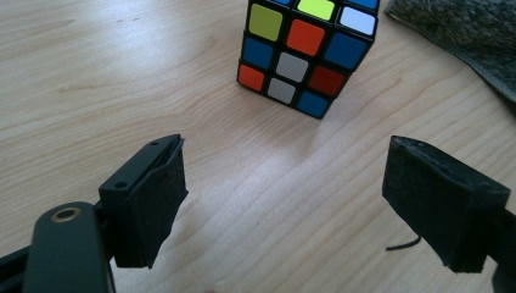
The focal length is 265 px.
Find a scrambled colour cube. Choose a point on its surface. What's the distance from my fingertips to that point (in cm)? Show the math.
Where the fingertips would meet: at (281, 151), depth ≈ 11.2 cm
Scrambled colour cube: at (308, 52), depth ≈ 12.1 cm
Ahead = object depth − fingertip depth = 12.1 − 11.2 = 0.9 cm
Right of the fingertips ≈ 1.3 cm
Down from the fingertips ≈ -4.5 cm
Total distance = √(ahead² + right² + down²) = √(0.9² + 1.3² + (-4.5)²) = 4.8 cm
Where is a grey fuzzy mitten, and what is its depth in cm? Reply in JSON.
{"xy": [463, 37], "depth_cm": 18.7}
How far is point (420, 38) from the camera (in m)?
0.209
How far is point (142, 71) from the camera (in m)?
0.159
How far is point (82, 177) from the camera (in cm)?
12.2
